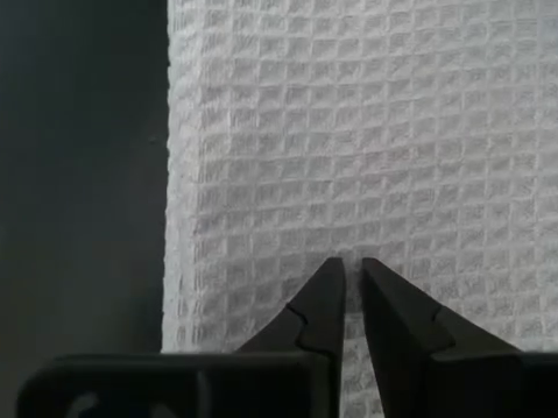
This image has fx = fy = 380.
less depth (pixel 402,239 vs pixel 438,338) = pixel 438,338
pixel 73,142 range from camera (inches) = 4.9
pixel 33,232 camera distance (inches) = 4.9
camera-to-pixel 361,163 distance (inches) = 4.6
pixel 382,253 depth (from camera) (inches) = 4.5
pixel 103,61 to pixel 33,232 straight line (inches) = 2.3
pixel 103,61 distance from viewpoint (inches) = 5.0
